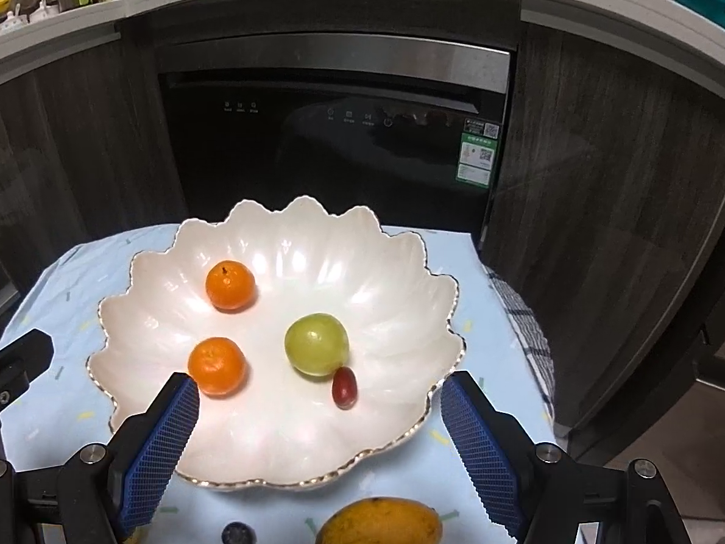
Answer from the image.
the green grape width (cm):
4.8
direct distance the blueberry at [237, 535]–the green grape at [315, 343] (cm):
14.8
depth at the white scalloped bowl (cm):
25.9
